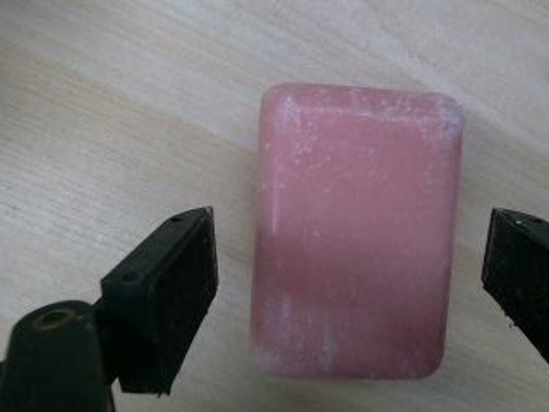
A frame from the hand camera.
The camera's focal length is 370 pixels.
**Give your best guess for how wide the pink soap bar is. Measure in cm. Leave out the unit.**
4.9

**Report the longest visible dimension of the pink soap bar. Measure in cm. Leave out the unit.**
7.4

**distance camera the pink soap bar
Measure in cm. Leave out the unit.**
9.1

